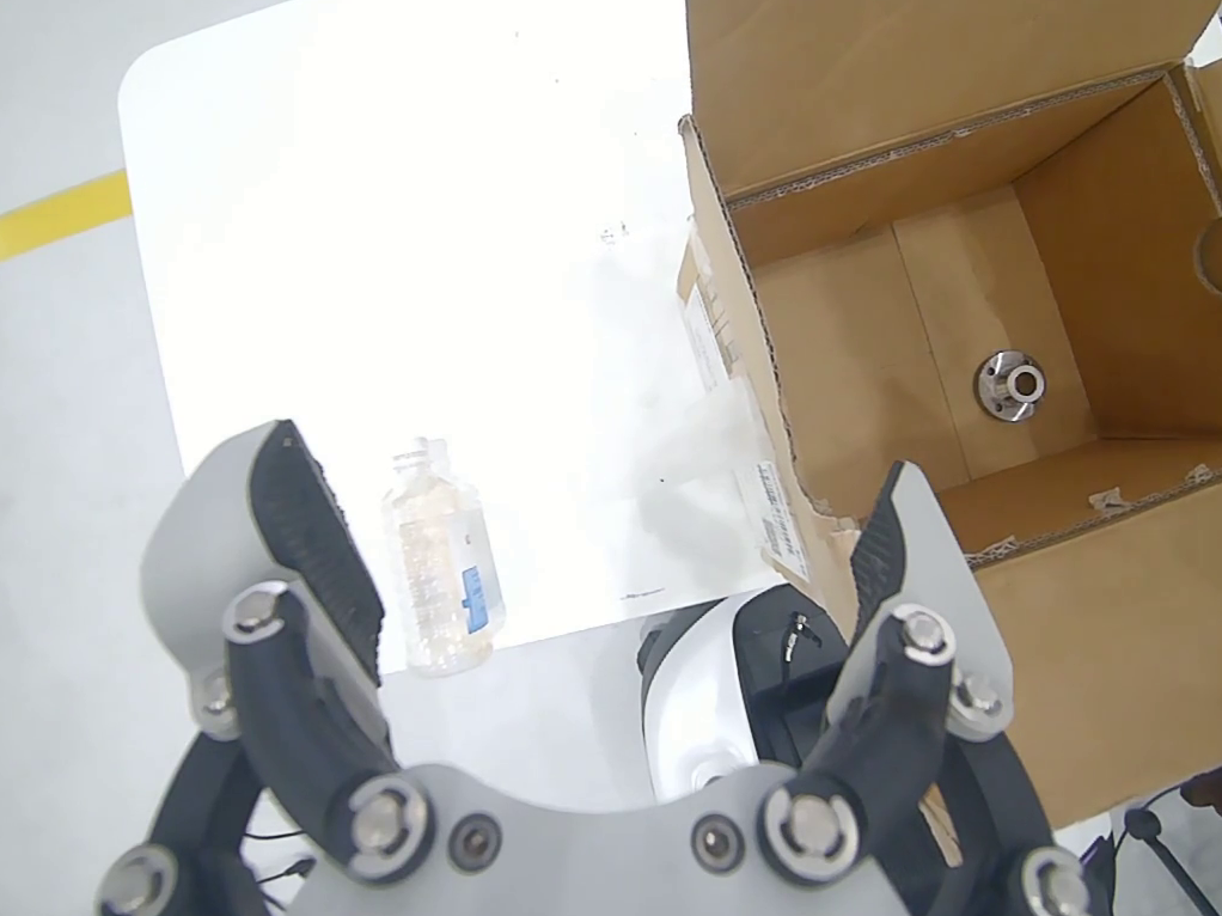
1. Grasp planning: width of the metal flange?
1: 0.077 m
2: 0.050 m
2
